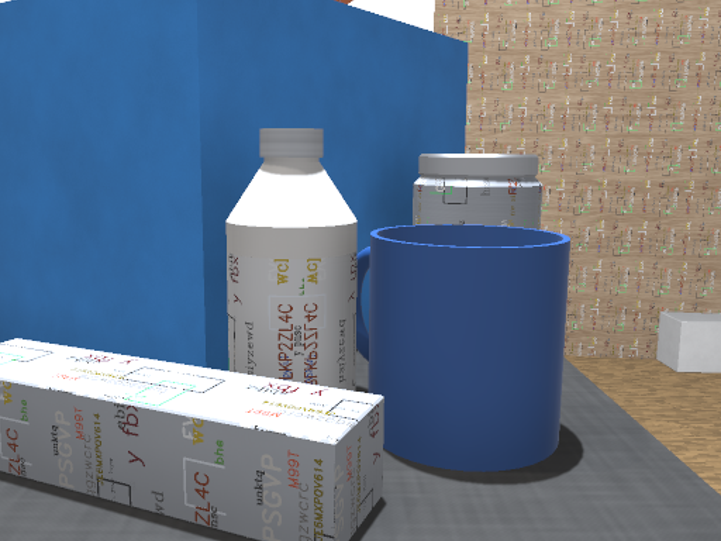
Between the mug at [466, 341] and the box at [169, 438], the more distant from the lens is the mug.
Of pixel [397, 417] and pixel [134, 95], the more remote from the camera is pixel [134, 95].
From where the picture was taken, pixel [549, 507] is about 25cm away.
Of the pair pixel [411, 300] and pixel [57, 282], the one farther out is pixel [57, 282].
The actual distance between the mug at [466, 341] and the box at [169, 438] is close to 12cm.
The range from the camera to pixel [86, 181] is 38cm.
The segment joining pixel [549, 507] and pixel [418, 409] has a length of 6cm.
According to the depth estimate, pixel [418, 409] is 28cm from the camera.
